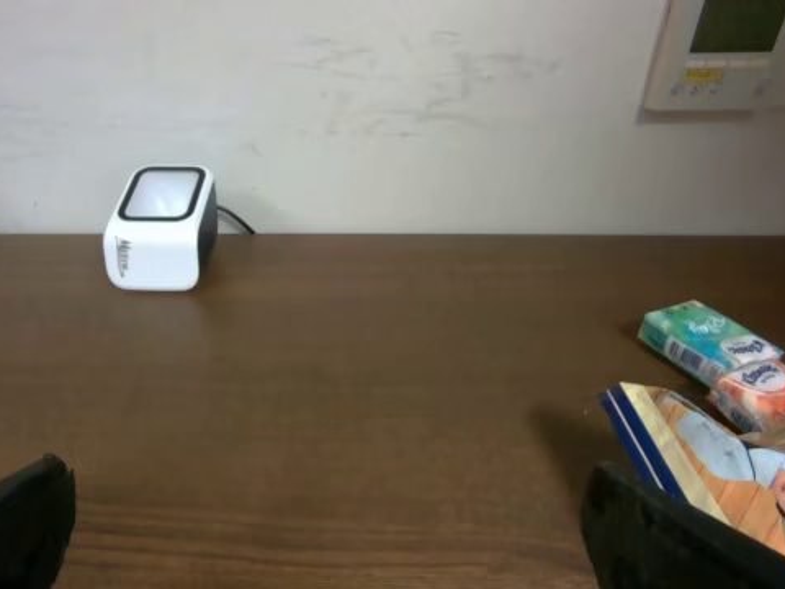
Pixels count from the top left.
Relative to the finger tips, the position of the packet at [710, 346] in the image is higher.
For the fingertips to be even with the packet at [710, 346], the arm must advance 25.8 centimetres.
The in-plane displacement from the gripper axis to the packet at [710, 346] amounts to 27.4 centimetres right and 12.0 centimetres down.
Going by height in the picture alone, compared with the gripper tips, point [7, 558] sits lower.
